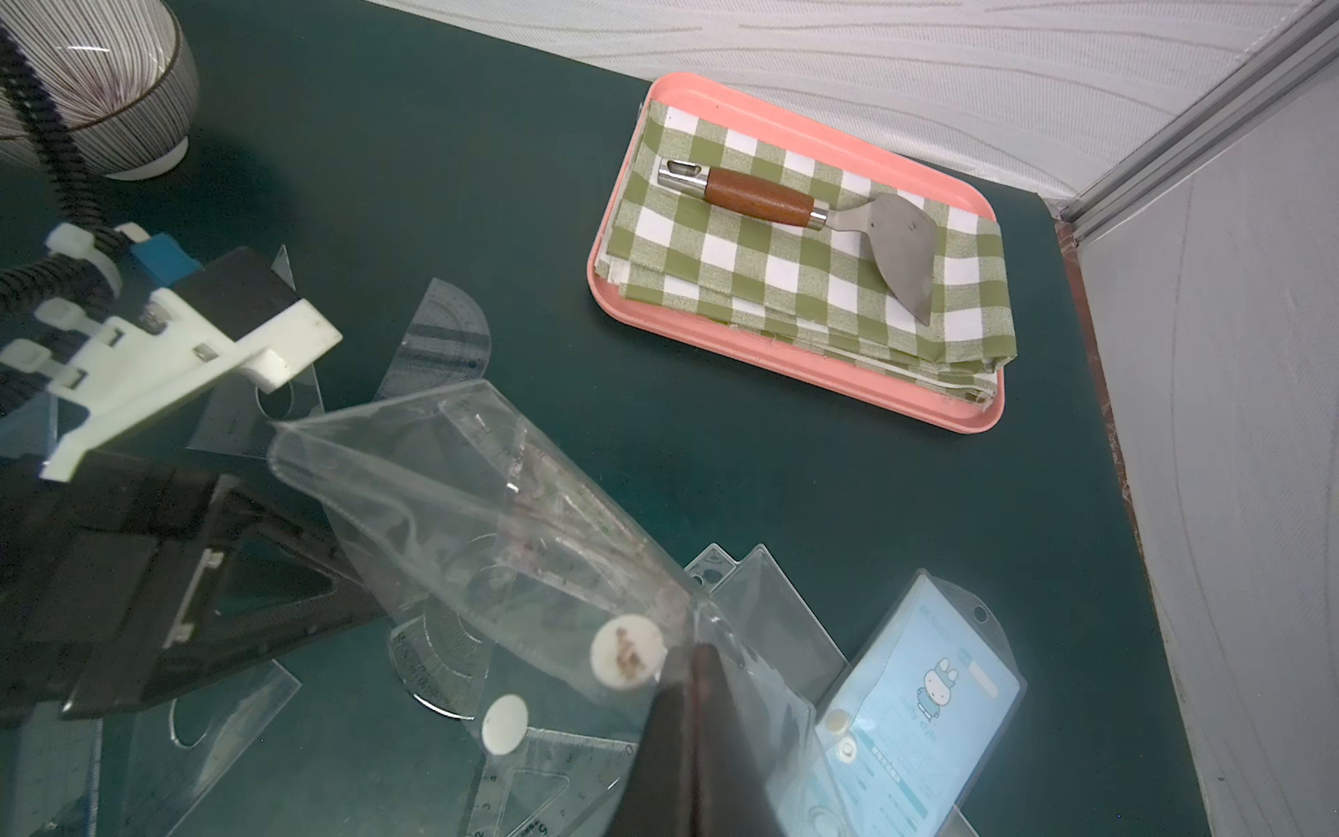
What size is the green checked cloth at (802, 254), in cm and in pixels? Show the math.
True size ≈ 29.9 cm
Edge pixels: (623, 193), (1012, 327)
Apparent size = √((1012 - 623)² + (327 - 193)²) = 411 px
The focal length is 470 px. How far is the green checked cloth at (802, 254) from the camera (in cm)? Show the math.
Depth = focal length × true size / apparent size = 470 × 29.9 / 411 = 34.2 cm
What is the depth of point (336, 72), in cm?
32.8
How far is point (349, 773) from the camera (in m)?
0.209
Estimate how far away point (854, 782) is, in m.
0.246
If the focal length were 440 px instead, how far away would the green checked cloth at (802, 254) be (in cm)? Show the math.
Depth = focal length × true size / apparent size = 440 × 29.9 / 411 = 32.0 cm
